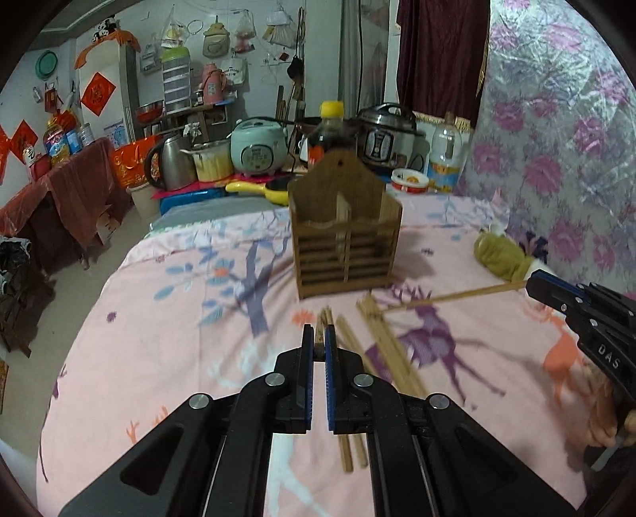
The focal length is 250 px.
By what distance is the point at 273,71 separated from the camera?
164.0 cm

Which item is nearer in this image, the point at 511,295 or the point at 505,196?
the point at 511,295

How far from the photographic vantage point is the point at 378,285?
36.7 centimetres

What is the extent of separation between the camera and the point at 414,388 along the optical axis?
0.233 meters

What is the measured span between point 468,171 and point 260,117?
0.751 meters

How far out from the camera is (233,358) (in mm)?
266

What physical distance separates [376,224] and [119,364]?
15.87 inches

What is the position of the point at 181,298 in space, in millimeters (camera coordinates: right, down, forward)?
(-219, 43, 344)

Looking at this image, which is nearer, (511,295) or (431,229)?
(511,295)

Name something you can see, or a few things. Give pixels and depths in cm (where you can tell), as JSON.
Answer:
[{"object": "kettle", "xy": [169, 162], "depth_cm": 74.2}, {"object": "table stand rice cookers", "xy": [258, 148], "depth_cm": 75.2}, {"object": "wooden slatted utensil holder", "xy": [346, 245], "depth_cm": 31.7}, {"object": "bowl", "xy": [410, 181], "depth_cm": 68.8}, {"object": "flowered wall", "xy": [556, 139]}]

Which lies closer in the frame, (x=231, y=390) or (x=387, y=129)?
(x=231, y=390)

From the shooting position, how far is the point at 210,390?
22.9 cm

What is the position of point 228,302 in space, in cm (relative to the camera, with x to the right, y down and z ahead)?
(-13.1, 4.6, 33.3)

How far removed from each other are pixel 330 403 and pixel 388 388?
2.0 centimetres

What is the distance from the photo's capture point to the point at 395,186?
66.8 centimetres

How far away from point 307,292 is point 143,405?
0.271 metres

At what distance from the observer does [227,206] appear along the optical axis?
2.189ft

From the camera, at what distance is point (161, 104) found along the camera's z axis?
128.9cm
